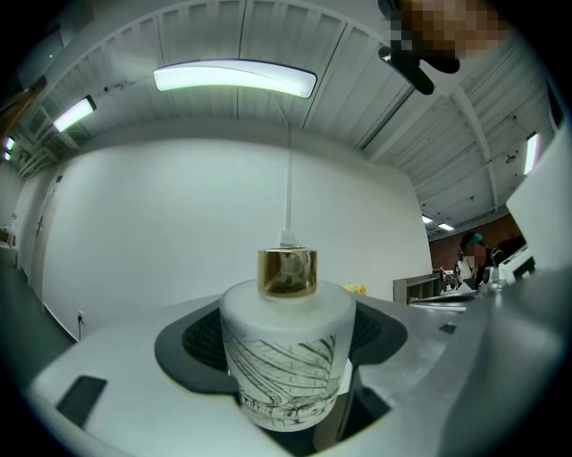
Of pixel (338, 203) and pixel (259, 220), which one is farther from the camera? Format: JSON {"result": "pixel (338, 203)"}
Of pixel (189, 235) and pixel (323, 240), which one is farther from the camera? Format: JSON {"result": "pixel (323, 240)"}
Of pixel (395, 166) and pixel (317, 121), which one is farther from the camera? Format: JSON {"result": "pixel (395, 166)"}
Please determine how far apart pixel (338, 203) and pixel (367, 171) are. Give it in cm. Format: JSON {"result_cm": 64.1}
How distant is pixel (395, 166) from pixel (259, 220)? Give it in cm. Format: JSON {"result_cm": 196.9}
